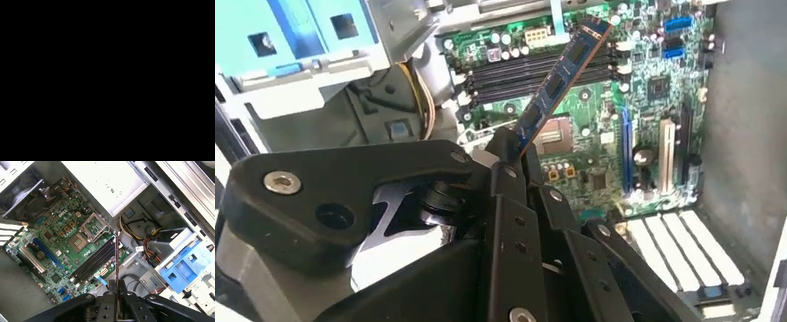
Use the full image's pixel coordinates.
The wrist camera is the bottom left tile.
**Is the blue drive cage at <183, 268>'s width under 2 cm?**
No

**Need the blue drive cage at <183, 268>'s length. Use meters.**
~0.081 m

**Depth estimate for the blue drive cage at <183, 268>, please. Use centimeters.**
~21.2 cm

